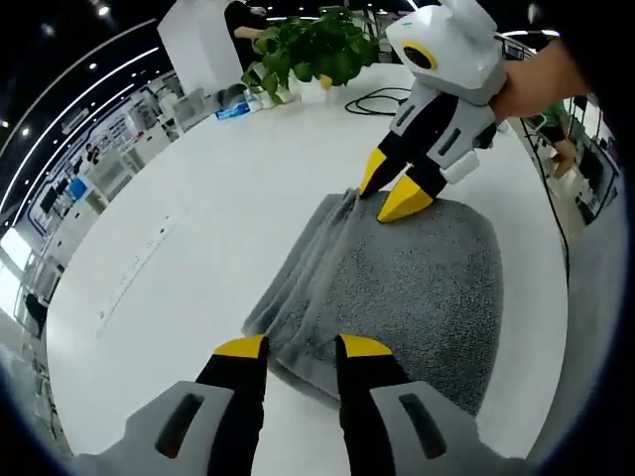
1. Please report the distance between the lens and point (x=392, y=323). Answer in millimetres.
123 millimetres
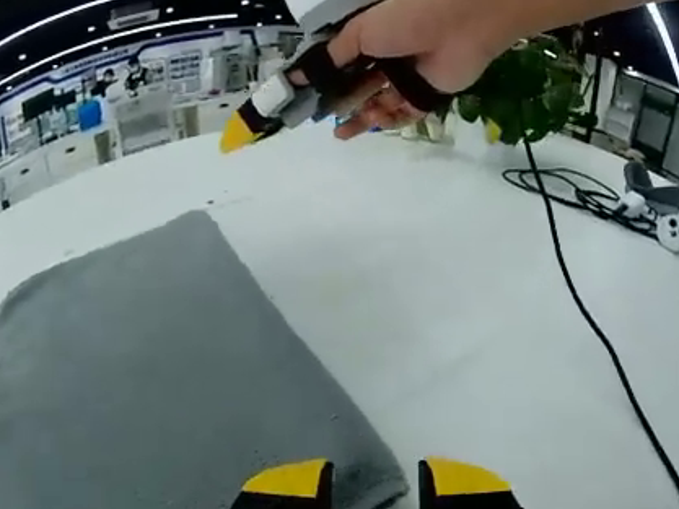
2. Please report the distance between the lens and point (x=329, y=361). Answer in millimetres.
196 millimetres
